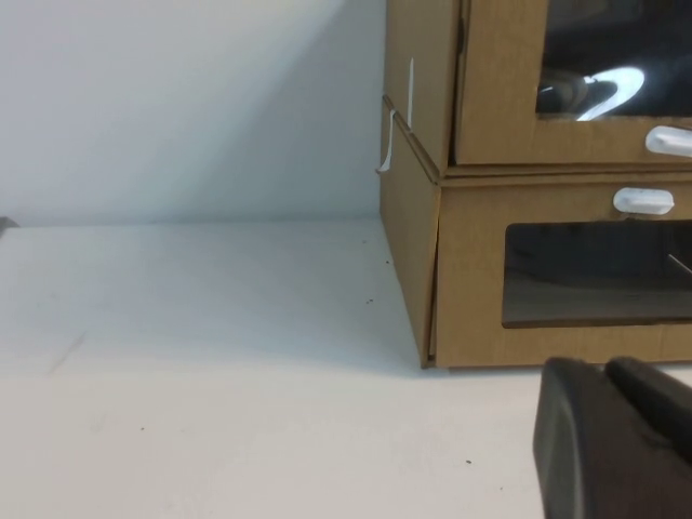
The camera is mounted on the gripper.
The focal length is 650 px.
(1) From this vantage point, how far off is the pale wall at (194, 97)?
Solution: 69.0 cm
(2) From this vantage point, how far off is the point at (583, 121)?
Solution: 38.4 cm
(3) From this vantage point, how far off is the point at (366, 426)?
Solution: 40.8 cm
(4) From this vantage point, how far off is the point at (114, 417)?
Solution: 41.7 cm
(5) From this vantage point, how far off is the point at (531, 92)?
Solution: 37.5 cm
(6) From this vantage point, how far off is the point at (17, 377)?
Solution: 46.0 cm
